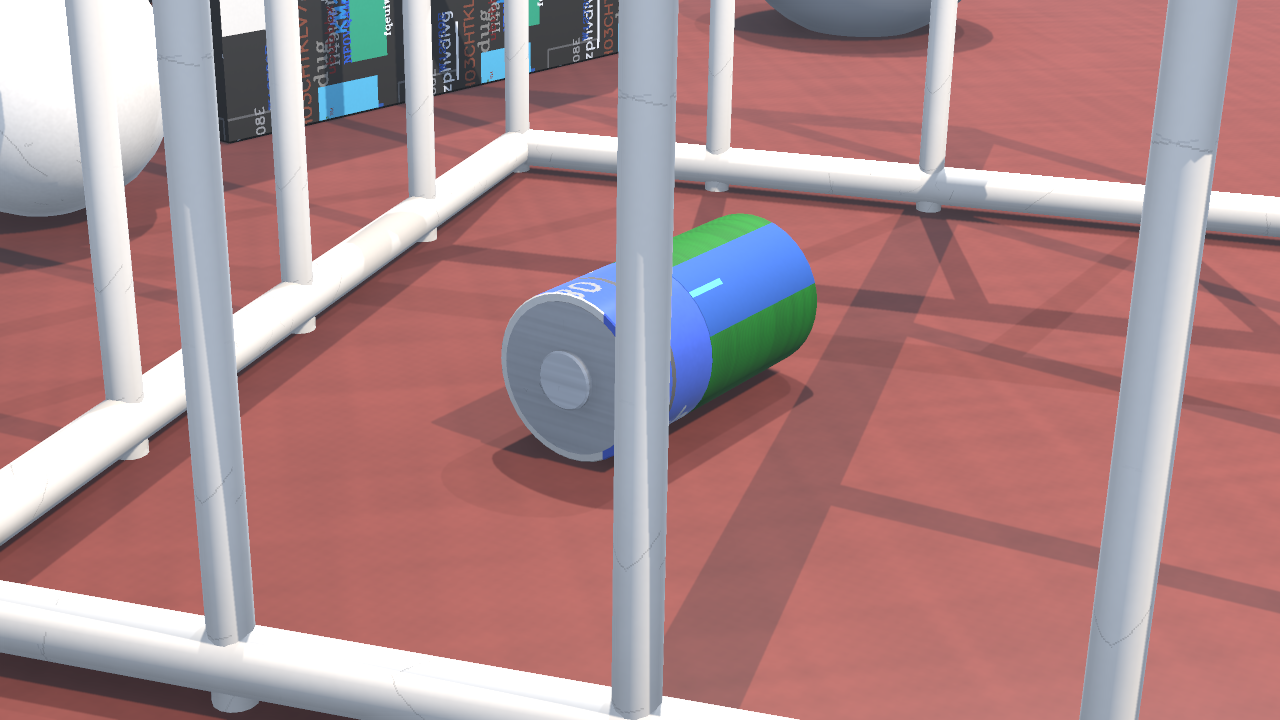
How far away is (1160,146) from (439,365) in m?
0.169

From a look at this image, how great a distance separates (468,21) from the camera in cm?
48.1

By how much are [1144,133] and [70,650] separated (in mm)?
329

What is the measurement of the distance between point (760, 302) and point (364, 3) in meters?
0.211

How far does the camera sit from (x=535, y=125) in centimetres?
45.1

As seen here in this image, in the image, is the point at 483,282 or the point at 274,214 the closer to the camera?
the point at 483,282

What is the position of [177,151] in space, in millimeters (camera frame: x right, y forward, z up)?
(-46, 177, 21)

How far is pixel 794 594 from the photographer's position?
22.8 centimetres

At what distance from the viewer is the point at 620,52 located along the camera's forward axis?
0.529ft

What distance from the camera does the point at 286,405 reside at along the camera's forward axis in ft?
0.926

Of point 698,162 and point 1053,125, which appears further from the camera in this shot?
point 1053,125

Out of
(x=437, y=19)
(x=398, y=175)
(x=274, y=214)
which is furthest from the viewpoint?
(x=437, y=19)

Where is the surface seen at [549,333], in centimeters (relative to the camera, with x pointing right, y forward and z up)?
(-1.3, 25.9, 0.4)

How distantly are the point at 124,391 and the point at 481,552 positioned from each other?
6.1 cm

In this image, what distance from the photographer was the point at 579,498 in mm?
253

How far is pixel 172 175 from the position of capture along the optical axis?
0.178 metres

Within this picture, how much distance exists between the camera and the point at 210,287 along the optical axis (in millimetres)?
182

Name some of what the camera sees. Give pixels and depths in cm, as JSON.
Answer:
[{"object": "battery", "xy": [715, 332], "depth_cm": 26.7}]
